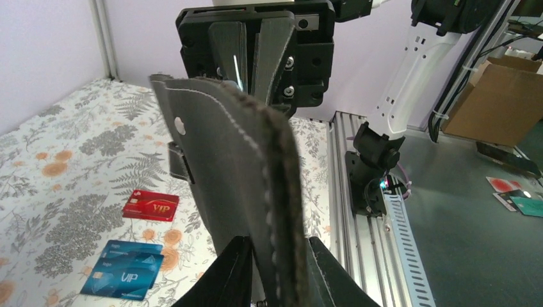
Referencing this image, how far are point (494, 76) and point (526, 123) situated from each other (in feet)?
0.696

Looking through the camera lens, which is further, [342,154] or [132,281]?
[342,154]

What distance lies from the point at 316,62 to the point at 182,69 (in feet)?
2.475

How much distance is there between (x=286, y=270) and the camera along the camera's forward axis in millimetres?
72

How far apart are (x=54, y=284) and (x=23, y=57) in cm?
50.4

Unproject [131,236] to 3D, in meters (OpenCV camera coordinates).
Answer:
(-0.229, 0.137, 0.447)

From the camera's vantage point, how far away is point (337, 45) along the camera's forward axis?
0.761 meters

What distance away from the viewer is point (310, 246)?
82mm

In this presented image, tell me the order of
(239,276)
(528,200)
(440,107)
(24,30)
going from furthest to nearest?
1. (440,107)
2. (528,200)
3. (24,30)
4. (239,276)

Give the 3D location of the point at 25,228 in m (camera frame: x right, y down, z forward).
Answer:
(-0.387, 0.119, 0.430)

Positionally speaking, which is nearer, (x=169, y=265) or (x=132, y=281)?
(x=132, y=281)

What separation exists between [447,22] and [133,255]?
57.7cm

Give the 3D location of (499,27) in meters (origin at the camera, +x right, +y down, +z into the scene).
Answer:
(0.565, -0.312, 0.684)

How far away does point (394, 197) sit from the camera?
0.611m

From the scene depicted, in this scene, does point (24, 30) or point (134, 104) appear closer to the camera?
point (24, 30)

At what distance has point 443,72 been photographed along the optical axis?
771mm

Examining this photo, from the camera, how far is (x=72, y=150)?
1.893 ft

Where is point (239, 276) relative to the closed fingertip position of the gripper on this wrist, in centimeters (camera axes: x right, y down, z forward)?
(-1.1, -0.2, -2.2)

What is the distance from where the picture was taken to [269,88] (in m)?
0.142

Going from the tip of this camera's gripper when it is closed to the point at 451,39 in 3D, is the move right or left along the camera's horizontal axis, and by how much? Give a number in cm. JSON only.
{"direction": "right", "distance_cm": 26.2}

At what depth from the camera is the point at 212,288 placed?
0.060m

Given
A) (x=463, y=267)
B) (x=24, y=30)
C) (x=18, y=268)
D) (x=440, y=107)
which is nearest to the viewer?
(x=18, y=268)

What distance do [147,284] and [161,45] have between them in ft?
2.227

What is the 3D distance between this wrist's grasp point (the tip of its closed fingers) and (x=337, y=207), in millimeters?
498

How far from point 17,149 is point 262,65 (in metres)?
0.653

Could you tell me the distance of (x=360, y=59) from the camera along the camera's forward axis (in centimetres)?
77.9

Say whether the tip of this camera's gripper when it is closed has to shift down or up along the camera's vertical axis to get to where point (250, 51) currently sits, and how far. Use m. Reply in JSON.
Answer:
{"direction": "up", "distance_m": 0.096}
